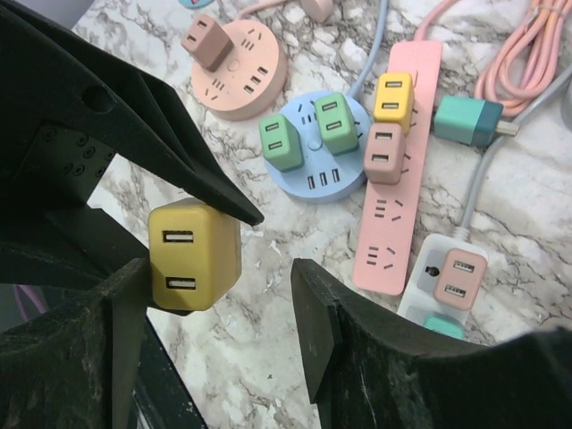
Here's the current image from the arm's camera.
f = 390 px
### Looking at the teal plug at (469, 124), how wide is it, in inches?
1.5

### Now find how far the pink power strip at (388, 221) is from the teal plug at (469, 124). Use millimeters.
99

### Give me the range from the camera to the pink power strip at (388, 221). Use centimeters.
33.6

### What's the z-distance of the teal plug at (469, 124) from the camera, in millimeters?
308

